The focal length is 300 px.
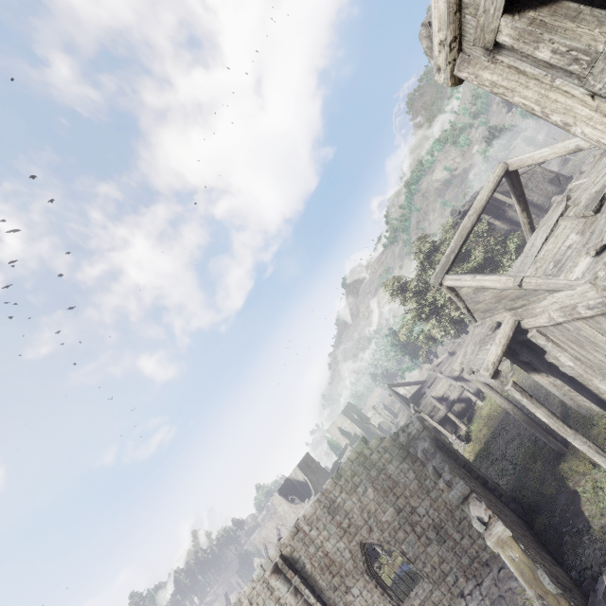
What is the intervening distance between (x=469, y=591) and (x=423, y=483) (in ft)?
13.8

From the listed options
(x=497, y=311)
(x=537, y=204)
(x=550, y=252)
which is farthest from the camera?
(x=537, y=204)

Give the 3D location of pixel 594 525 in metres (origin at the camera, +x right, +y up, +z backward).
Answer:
(9.73, -7.42, -10.12)

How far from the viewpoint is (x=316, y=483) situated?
42688mm

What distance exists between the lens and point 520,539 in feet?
32.0

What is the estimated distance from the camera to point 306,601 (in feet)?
47.6

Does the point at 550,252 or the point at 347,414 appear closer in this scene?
the point at 550,252

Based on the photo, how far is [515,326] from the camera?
34.8 feet

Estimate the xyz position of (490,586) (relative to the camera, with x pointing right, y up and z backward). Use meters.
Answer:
(7.46, -11.32, -12.09)

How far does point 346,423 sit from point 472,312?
54400 mm

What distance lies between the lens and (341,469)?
604 inches

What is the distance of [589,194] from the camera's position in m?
7.67

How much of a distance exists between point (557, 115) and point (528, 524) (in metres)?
16.0

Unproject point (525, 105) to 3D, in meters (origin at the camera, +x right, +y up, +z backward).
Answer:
(2.63, 2.33, -3.57)

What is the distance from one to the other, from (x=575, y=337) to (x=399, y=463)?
960 cm

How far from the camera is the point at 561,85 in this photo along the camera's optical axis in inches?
129

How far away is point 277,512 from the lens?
47000 millimetres

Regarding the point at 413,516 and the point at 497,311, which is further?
the point at 413,516

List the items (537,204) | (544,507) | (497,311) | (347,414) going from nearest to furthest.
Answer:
(497,311)
(544,507)
(537,204)
(347,414)

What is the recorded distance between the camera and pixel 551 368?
11.7 meters

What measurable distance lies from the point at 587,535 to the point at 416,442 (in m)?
6.02

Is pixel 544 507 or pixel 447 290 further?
pixel 544 507

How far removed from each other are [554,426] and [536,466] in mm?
6543
